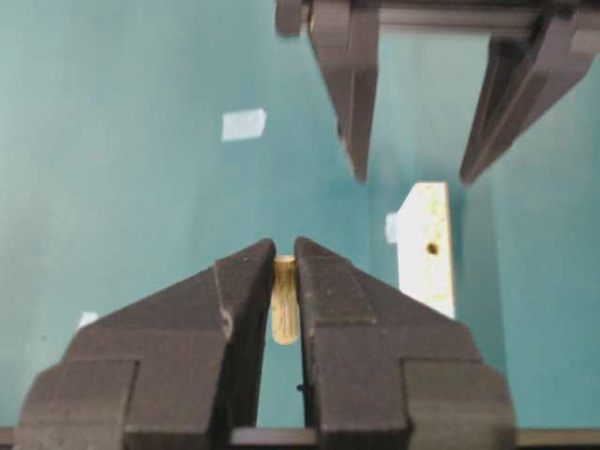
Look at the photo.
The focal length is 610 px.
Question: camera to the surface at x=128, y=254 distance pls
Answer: 35.4cm

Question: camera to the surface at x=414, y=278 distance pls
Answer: 31.2cm

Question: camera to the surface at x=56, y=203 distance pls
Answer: 36.4cm

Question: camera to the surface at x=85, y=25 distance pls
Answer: 39.7cm

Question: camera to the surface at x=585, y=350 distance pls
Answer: 33.8cm

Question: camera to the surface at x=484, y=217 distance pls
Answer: 36.0cm

